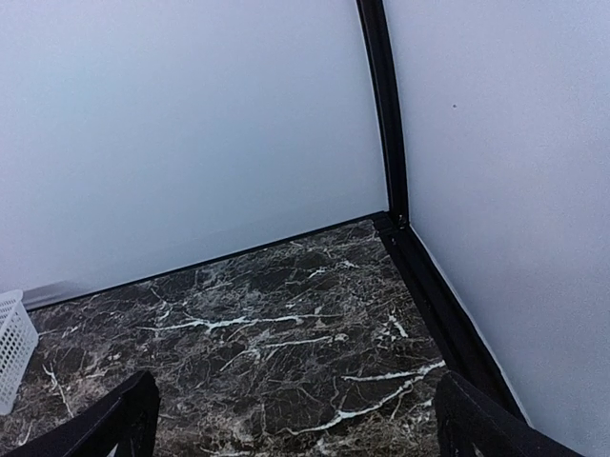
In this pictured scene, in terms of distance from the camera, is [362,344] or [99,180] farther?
[99,180]

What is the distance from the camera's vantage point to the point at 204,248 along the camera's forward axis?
0.587 meters

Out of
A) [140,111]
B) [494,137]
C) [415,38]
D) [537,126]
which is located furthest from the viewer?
[140,111]

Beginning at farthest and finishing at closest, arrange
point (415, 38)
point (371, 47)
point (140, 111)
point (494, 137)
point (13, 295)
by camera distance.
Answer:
point (13, 295) > point (140, 111) > point (371, 47) > point (415, 38) > point (494, 137)

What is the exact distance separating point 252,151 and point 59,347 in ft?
1.667

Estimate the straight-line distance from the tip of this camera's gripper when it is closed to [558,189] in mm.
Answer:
223

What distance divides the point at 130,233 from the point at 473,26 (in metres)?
0.595

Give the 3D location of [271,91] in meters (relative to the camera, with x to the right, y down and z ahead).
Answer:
(-0.036, -0.202, 0.451)

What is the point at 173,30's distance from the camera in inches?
14.89

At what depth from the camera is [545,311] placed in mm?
218

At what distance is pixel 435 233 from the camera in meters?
0.462

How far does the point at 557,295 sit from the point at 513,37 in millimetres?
202

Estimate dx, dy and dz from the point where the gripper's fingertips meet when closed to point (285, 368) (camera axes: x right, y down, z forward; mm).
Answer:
(-13, 115, 274)

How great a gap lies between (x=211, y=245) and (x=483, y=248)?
449mm

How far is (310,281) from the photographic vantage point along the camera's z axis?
1.564ft

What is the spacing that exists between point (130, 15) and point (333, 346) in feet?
1.719

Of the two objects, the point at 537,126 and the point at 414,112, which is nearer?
the point at 537,126

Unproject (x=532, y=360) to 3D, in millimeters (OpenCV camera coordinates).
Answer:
(230, 127, 242)

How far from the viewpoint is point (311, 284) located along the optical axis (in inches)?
18.56

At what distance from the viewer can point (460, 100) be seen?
286 mm

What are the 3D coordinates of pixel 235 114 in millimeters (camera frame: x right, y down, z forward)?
(-90, -171, 464)

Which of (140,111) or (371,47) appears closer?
(371,47)

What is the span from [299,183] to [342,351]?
11.29 inches

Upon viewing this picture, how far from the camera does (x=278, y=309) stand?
17.55 inches

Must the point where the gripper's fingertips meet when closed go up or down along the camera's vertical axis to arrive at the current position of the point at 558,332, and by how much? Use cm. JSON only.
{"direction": "down", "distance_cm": 3.4}

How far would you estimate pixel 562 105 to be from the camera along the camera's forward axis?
152 millimetres

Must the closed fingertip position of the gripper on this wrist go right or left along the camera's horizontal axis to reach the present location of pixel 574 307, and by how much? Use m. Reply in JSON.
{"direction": "right", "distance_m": 0.209}
